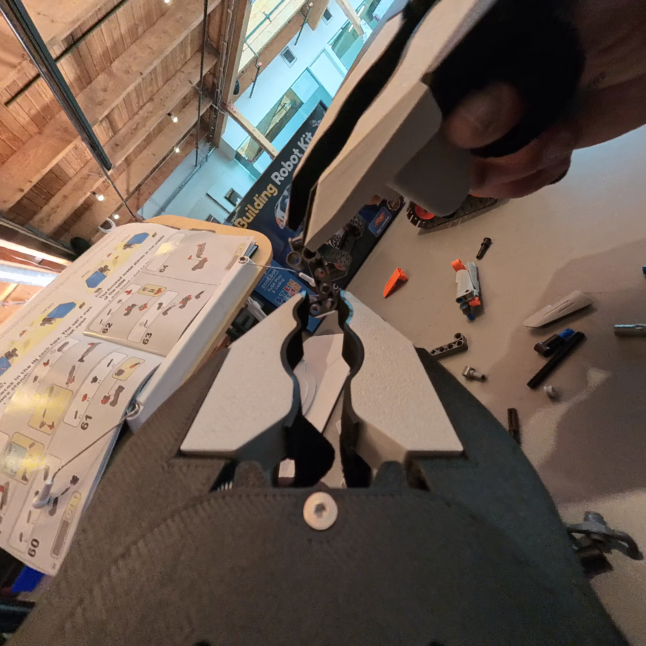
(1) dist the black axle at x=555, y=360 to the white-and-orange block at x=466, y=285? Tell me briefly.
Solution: Estimated: 9.7 centimeters.
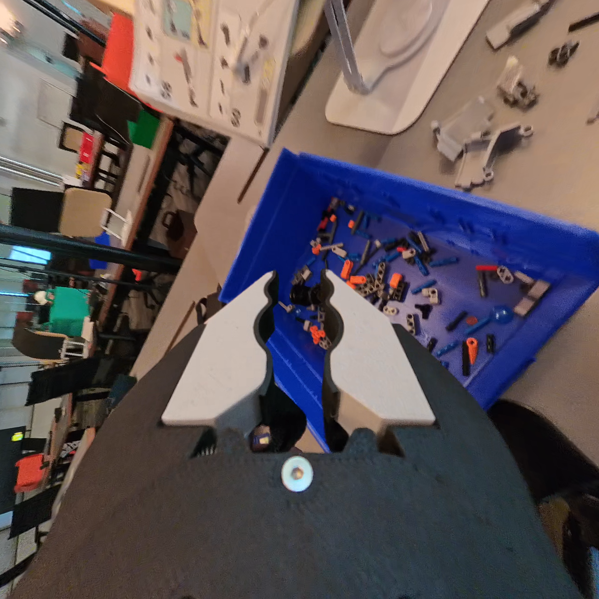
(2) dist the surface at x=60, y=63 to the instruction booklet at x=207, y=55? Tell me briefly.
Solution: Estimated: 592.4 centimeters.
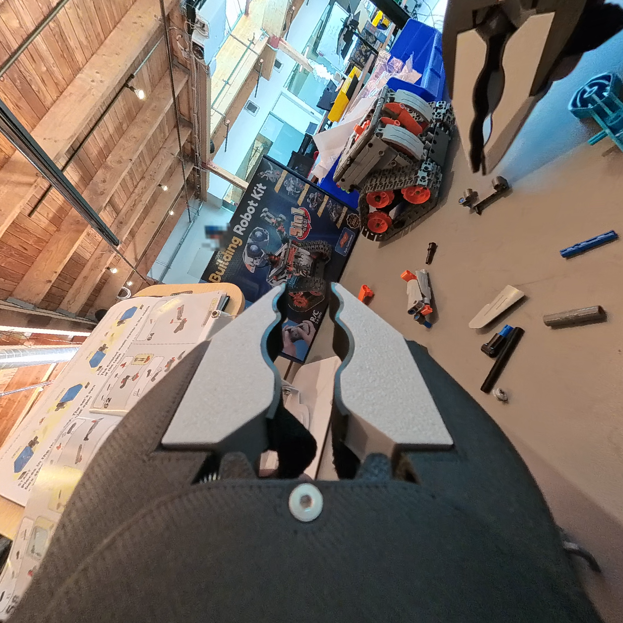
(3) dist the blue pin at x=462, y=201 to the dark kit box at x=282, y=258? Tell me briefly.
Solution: Estimated: 30.2 centimeters.
